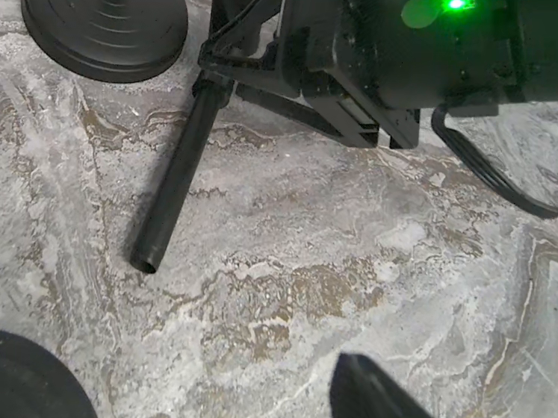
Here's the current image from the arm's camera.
How much extra distance from the camera does point <438, 228> have compared with point <381, 50> (inches)? Digits only.
5.6
Guess how far point <28, 395> is from the lens. I need it in inches. Digits only.
7.7
I'd like to know how much farther point <322, 244> is than point <140, 222> from where the camera is. I need it in inches. Digits only.
2.1
Estimate the distance between the camera and point <315, 297>. I need it in inches. Digits only.
12.0
Checking: how far is point <118, 37> from my camera right now (inches)? Digits only.
11.4
Please estimate how far point <438, 228> lies from point <322, 244>. I need it in inches. Digits only.
3.7
